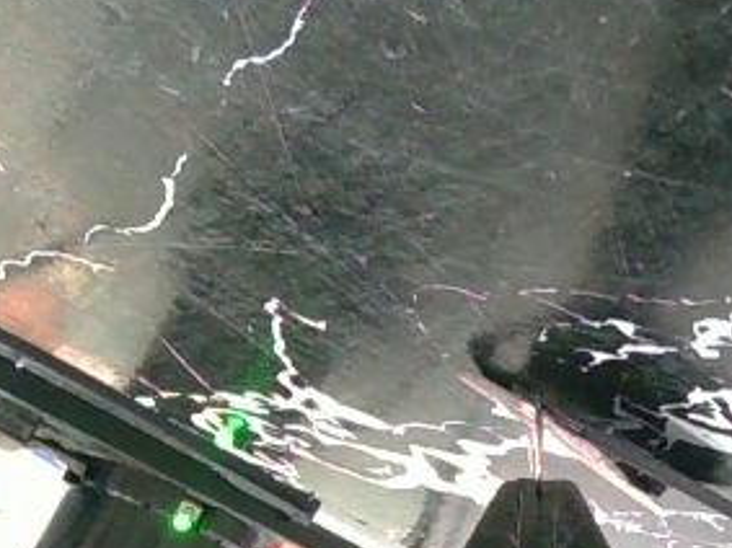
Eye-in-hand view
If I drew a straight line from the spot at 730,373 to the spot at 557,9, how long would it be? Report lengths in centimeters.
6.3 centimeters
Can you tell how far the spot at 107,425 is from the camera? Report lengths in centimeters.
33.4 centimeters
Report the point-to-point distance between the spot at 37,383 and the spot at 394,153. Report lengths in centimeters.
23.6 centimeters
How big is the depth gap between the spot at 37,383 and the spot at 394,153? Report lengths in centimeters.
20.7 centimeters
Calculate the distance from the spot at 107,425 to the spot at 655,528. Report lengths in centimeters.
19.4 centimeters
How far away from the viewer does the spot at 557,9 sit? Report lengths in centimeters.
8.7 centimeters
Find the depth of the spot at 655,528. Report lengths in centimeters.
19.7 centimeters
